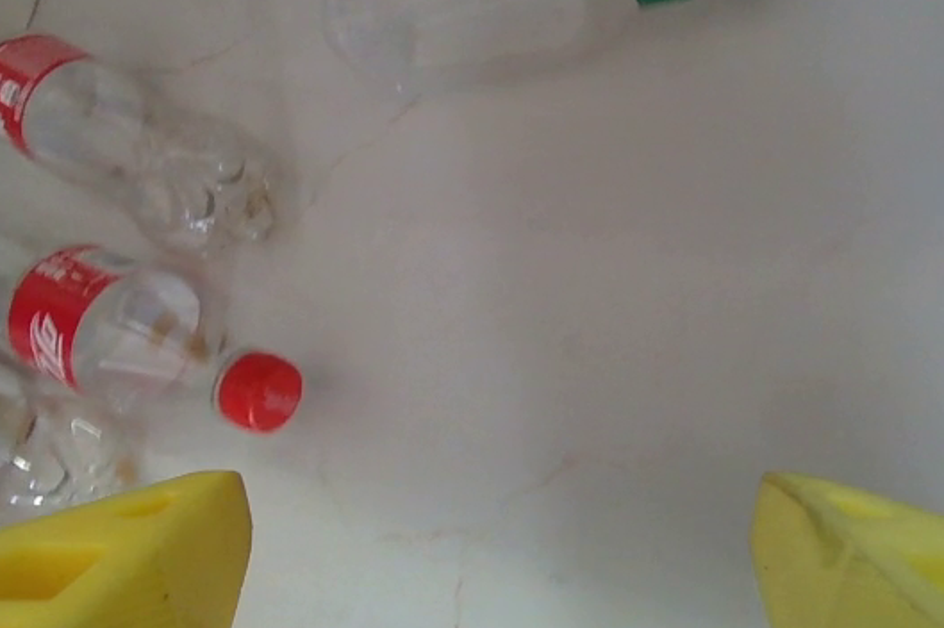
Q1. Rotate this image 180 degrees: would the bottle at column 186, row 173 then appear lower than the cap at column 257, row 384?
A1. yes

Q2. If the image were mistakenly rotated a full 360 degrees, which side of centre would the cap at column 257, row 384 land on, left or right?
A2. left

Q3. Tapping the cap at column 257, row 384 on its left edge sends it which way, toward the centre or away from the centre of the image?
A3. toward the centre

